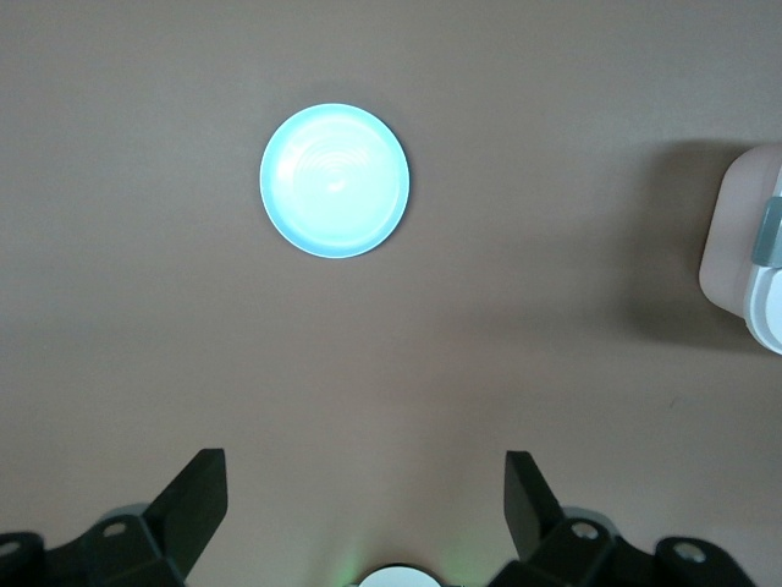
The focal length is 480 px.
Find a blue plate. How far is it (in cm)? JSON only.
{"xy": [335, 174], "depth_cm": 58.5}
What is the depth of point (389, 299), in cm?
62.6
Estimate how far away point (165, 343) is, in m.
0.657
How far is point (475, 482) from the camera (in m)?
0.681
